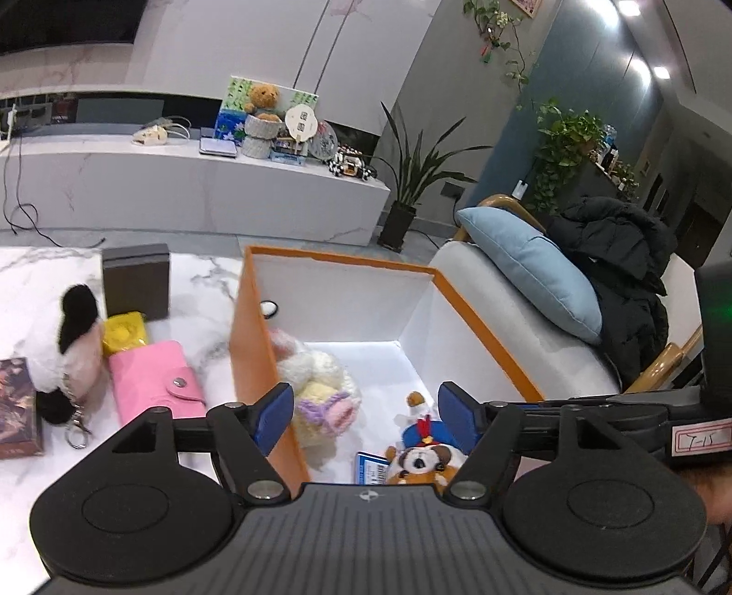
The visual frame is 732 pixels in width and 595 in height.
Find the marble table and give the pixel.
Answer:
(30,279)

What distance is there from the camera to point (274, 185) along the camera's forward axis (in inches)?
48.72

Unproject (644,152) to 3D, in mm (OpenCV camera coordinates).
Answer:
(2863, -1535, 2471)

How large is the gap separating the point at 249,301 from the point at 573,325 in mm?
573

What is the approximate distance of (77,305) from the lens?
18.6cm

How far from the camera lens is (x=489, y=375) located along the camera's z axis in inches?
12.19

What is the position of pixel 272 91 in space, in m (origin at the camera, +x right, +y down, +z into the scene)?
(-0.363, -0.799, 1.138)

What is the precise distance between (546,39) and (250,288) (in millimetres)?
2269

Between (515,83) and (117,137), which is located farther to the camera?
(515,83)

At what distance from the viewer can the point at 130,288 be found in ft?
0.906

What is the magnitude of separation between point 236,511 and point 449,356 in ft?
1.069

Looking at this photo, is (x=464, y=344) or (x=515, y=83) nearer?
(x=464, y=344)

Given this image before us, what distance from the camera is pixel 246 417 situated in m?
0.098

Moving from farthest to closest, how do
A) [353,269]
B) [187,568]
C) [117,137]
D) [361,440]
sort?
1. [117,137]
2. [353,269]
3. [361,440]
4. [187,568]

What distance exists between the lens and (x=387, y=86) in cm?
138.8

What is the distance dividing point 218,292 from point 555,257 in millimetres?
627

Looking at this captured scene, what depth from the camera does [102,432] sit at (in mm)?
201

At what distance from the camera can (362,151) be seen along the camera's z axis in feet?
5.167
